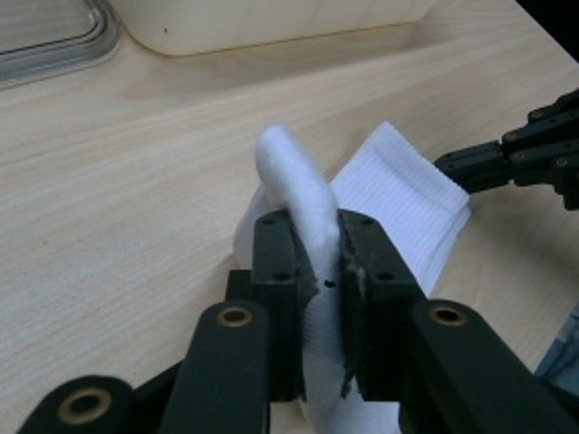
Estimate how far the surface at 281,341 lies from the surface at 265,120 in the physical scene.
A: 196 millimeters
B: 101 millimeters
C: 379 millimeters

A: 196 millimeters

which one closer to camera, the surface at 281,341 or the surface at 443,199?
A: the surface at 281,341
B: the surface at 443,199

A: the surface at 281,341

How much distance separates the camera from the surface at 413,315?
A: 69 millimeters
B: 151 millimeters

A: 69 millimeters

